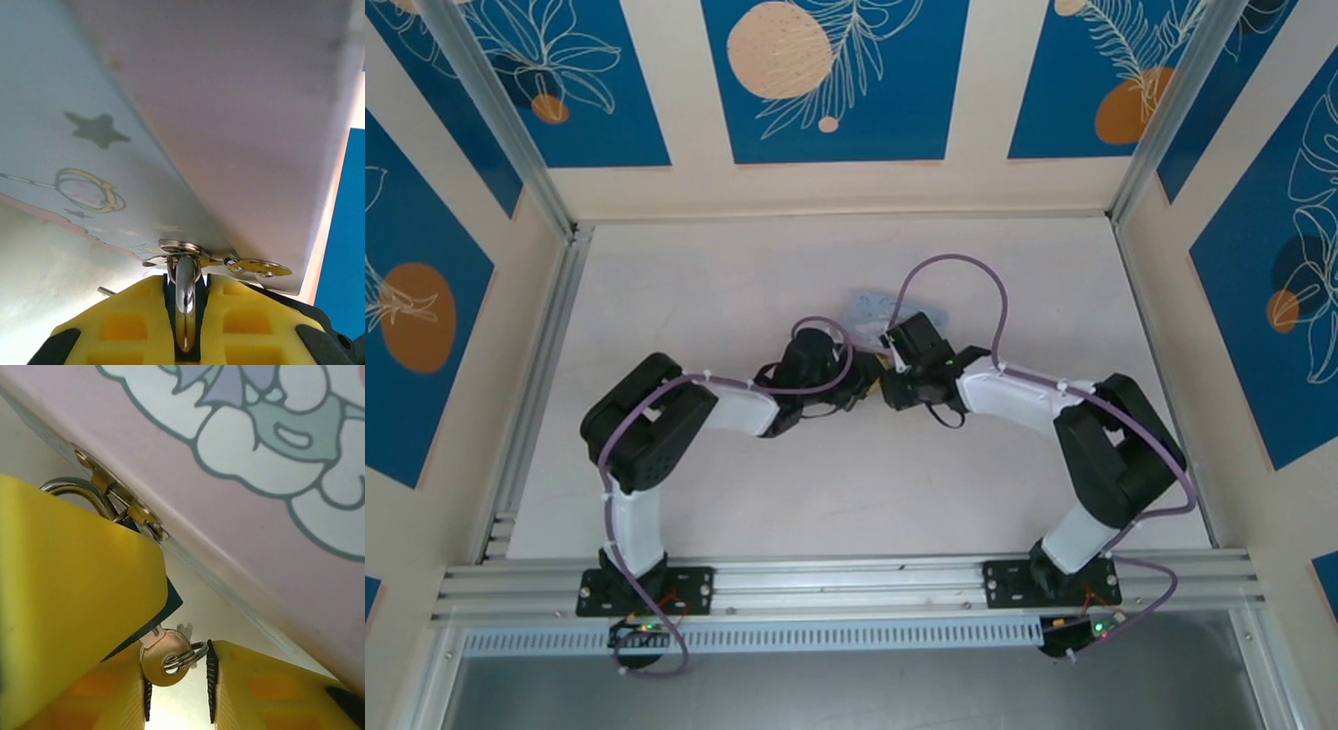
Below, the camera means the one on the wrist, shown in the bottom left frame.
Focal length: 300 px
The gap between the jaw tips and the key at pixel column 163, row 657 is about 1.3cm.
